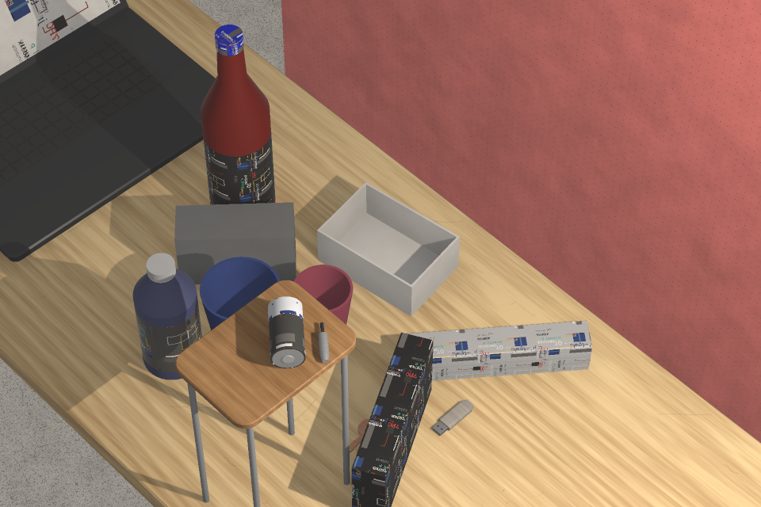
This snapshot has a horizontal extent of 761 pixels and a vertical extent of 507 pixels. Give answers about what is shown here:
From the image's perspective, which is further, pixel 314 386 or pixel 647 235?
pixel 647 235

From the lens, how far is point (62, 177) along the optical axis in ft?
7.441

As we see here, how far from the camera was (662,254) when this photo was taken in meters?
2.461

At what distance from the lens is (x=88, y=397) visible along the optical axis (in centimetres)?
208.6

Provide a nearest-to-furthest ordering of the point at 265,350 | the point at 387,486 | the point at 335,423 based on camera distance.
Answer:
the point at 265,350
the point at 387,486
the point at 335,423

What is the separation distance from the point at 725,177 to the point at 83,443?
1.165 m

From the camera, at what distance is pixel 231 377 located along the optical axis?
1793 millimetres

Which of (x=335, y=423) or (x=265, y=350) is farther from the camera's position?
(x=335, y=423)

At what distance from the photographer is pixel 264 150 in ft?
6.957

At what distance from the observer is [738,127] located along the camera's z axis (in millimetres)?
2198

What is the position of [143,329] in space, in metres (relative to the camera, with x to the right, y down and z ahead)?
(-0.253, 0.082, 2.043)

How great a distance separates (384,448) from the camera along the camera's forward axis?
1.934 metres

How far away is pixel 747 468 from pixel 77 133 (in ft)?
2.919

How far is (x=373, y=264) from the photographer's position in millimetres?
2133

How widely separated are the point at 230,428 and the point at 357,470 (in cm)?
19.9

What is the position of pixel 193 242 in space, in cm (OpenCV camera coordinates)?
(-20.7, -1.3, 212.3)

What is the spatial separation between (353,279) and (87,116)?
409mm
